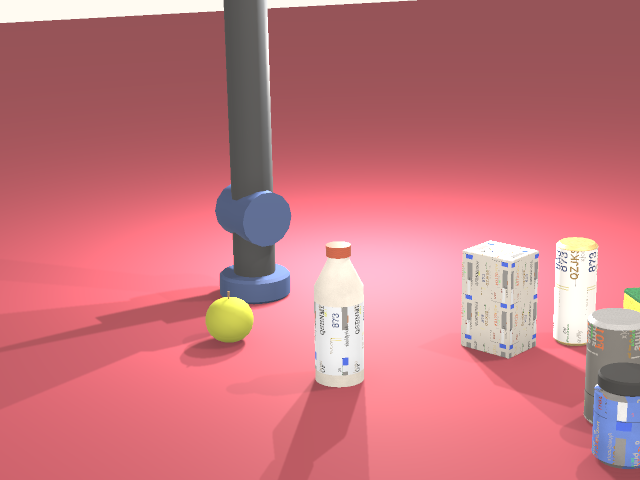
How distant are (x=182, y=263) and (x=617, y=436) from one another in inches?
36.48

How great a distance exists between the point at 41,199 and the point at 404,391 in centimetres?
117.8

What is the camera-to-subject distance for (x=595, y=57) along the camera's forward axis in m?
4.306

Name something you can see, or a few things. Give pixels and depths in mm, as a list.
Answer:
- bottle (339,320): 1530 mm

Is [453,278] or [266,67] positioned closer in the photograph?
[266,67]

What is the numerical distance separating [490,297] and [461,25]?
3790 millimetres

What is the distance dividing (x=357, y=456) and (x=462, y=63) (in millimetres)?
2990

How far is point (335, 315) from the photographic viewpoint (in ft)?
5.014

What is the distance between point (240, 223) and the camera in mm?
1825

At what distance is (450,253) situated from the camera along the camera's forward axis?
2.096m

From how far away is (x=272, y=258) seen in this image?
1.879m

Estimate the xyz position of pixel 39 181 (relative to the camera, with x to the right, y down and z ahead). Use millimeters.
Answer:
(-574, -120, 2644)

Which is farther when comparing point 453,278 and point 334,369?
point 453,278

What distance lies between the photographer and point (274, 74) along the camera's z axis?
404.0 cm

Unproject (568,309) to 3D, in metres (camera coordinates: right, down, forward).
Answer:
(0.319, 0.089, 1.662)

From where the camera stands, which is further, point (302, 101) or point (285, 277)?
point (302, 101)

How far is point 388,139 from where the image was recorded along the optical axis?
9.886 feet

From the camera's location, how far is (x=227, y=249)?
7.013ft
